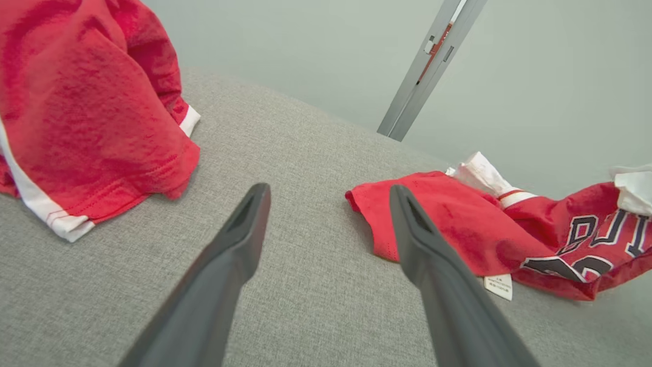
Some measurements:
**Out of pixel x=164, y=313 and pixel x=119, y=230, which is closer in?
a) pixel x=164, y=313
b) pixel x=119, y=230**
a) pixel x=164, y=313

**Find the depth of pixel x=195, y=70.
a) 790mm
b) 418mm**
b) 418mm

**Now find how far pixel x=164, y=313 is from pixel x=551, y=59.
a) 836mm
b) 468mm
c) 1491mm**
a) 836mm

**So is pixel x=618, y=145 further from the camera than 400mm, would you say?
a) No
b) Yes**
b) Yes

**How much is the distance from pixel x=119, y=230 to pixel x=81, y=50?
a) 182mm
b) 301mm
c) 110mm**
c) 110mm

**Is pixel x=81, y=50 less than 400mm out from the lens?
a) Yes
b) No**
a) Yes

